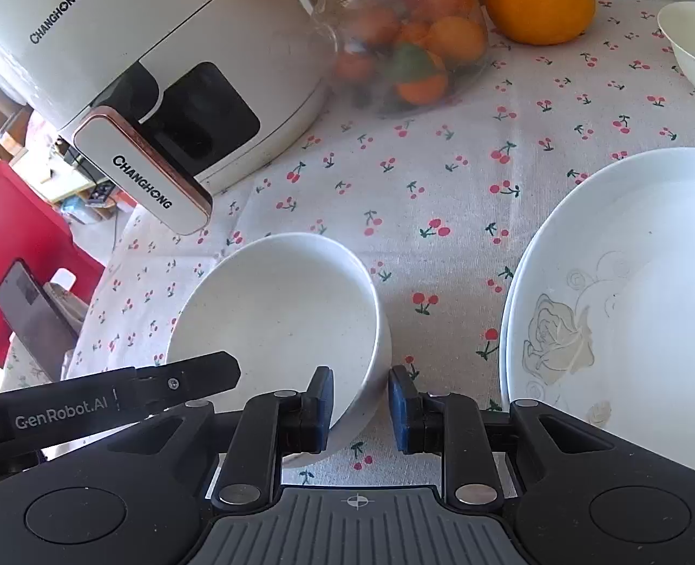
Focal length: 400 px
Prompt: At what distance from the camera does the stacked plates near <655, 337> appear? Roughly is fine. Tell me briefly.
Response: It's 13 cm away.

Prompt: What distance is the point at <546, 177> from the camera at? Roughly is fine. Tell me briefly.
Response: Looks like 20 cm.

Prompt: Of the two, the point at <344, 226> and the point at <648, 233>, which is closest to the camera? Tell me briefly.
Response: The closer one is the point at <648, 233>.

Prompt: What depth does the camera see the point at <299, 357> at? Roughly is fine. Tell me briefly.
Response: Depth: 18 cm.

